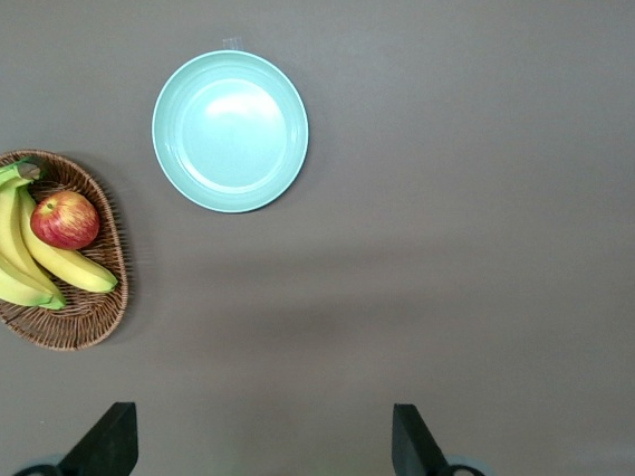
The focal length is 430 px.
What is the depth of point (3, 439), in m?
0.687
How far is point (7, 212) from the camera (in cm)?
52.3
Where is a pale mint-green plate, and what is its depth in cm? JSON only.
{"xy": [231, 130], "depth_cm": 55.9}
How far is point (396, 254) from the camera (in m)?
0.593
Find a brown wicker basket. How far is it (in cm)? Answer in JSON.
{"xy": [79, 322], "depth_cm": 61.8}
